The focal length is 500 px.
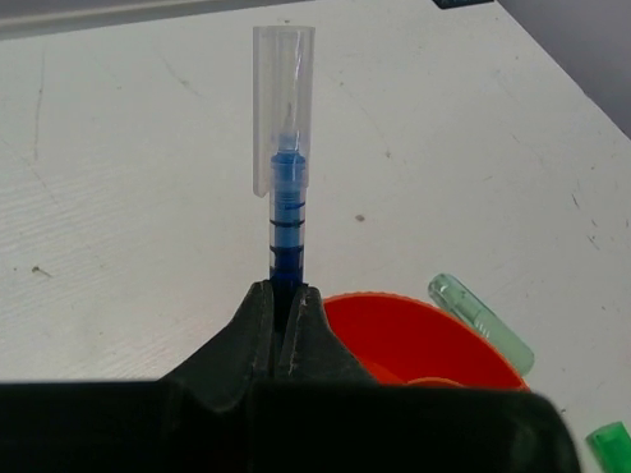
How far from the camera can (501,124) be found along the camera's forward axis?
484 mm

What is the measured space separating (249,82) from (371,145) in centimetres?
10.7

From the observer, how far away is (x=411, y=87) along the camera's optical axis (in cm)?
46.2

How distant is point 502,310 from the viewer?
1.195ft

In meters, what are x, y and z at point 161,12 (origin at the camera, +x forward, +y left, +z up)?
(0.399, 0.124, 0.180)

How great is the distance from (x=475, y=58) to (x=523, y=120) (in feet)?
0.285

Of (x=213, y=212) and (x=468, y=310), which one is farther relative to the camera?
(x=468, y=310)

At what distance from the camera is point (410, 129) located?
0.431 metres

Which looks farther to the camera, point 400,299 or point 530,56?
point 530,56

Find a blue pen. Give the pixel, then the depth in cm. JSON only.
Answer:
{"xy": [286, 202], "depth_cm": 13.1}

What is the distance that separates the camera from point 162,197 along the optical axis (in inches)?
12.23

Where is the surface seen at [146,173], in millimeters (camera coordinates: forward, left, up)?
(315, 107, 40)

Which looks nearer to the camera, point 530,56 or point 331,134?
point 331,134

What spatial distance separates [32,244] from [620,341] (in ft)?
1.370

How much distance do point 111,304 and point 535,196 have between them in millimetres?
362

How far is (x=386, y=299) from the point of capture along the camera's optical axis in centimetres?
21.7

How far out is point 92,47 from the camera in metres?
0.350

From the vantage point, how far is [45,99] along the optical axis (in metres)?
0.315
